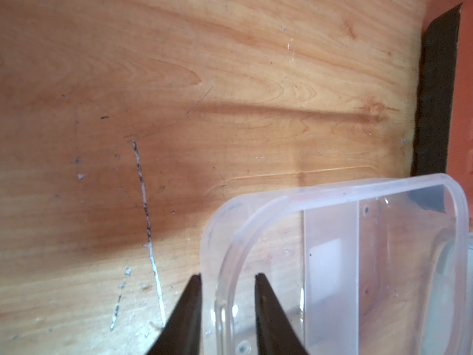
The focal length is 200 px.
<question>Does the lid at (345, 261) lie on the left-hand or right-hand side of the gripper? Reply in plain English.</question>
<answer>Right, no doubt.</answer>
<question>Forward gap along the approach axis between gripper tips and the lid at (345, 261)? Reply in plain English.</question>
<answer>Still 6.1 centimeters.</answer>
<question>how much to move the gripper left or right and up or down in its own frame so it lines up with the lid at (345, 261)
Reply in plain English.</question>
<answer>It's 10.6 centimeters right and 5.7 centimeters down.</answer>
